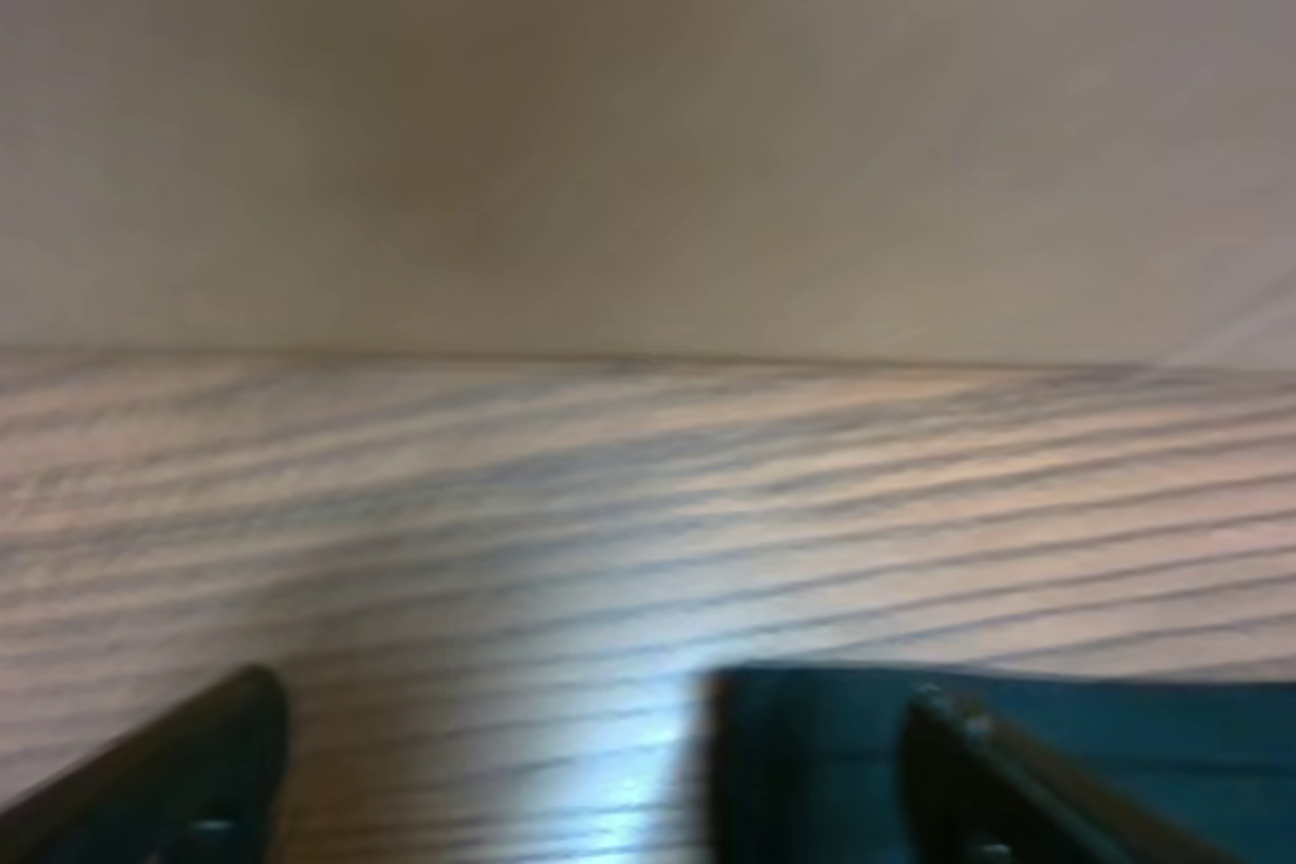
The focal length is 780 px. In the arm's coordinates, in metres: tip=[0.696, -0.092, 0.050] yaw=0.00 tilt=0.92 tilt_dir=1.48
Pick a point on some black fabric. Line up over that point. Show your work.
Black fabric: pixel (1234, 754)
Where the gripper would land: (559, 743)
Error right in the image ≈ 0.135 m
Error up in the image ≈ 0.000 m
Image right, in the arm's axes = (cos(yaw), sin(yaw)) = (cos(0.00), sin(0.00)) = (1.000, 0.000)
Image up, in the arm's axes = (-sin(yaw), cos(yaw)) = (0.000, 1.000)
Move = error right × image right + error up × image up = 0.135 × (1.000, 0.000) + 0.000 × (0.000, 1.000) = (0.135, 0.000) m
Goal = tip + move = (0.696, -0.092) + (0.135, 0.000) = (0.831, -0.092) m
Length of the move = √(0.135² + 0.000²) = 0.135 m
Lined up already (within 0.02 m)? 0.135 ≥ 0.02, so no
